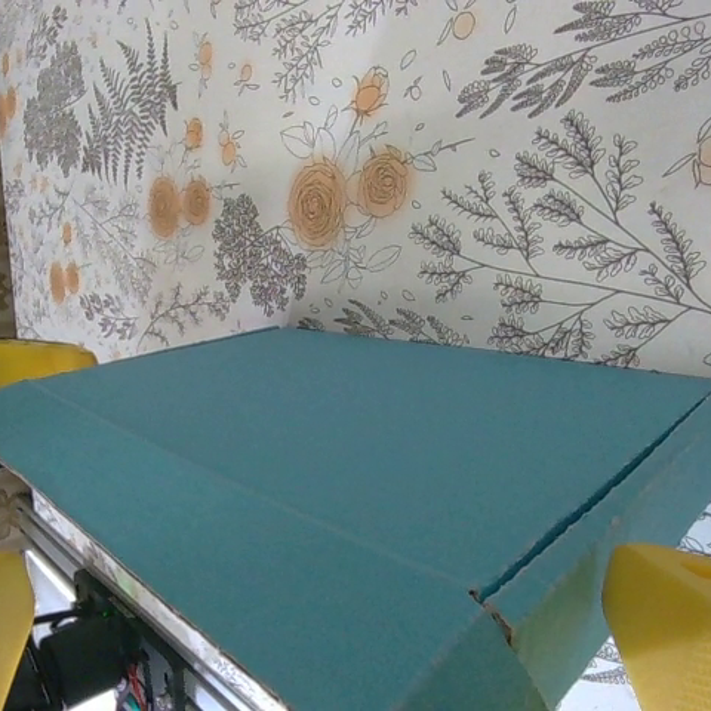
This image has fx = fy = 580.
> whats the distance to the paper box located at (351, 459) from the gripper fingers
3.8 centimeters
